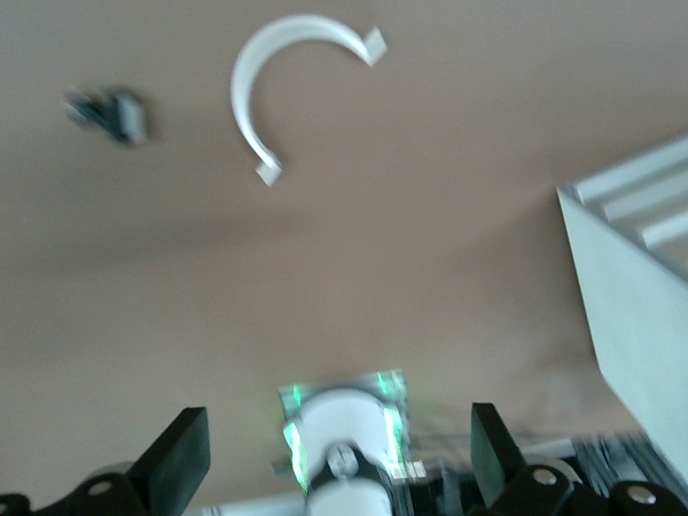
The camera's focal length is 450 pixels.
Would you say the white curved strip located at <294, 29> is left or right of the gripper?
Left.

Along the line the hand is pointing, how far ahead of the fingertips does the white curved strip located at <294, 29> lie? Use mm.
~307 mm.

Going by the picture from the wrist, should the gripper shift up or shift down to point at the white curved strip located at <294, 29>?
Up.

